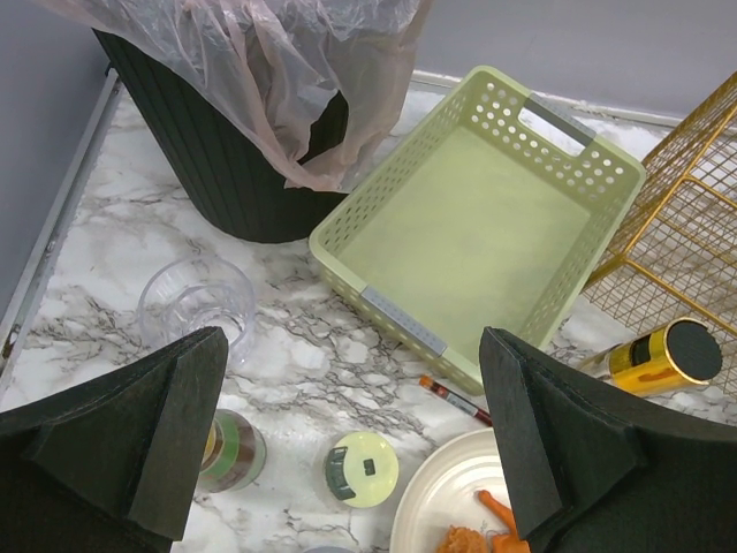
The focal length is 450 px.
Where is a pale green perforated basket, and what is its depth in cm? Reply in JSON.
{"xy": [481, 227], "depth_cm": 49.7}
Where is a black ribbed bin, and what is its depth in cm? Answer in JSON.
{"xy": [234, 187], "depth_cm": 35.8}
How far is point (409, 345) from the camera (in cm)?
41.7
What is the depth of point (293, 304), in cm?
43.8
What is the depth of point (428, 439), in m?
0.405
